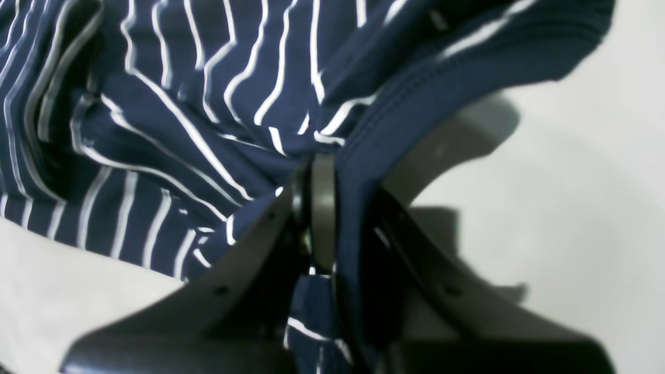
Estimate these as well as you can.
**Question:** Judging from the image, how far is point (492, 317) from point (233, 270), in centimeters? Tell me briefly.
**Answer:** The actual distance between point (492, 317) and point (233, 270) is close to 5.2 centimetres.

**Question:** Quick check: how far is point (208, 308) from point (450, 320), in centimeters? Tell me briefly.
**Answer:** The straight-line distance between point (208, 308) and point (450, 320) is 4.4 centimetres.

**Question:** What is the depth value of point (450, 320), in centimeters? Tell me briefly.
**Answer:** The camera is separated from point (450, 320) by 5.1 centimetres.

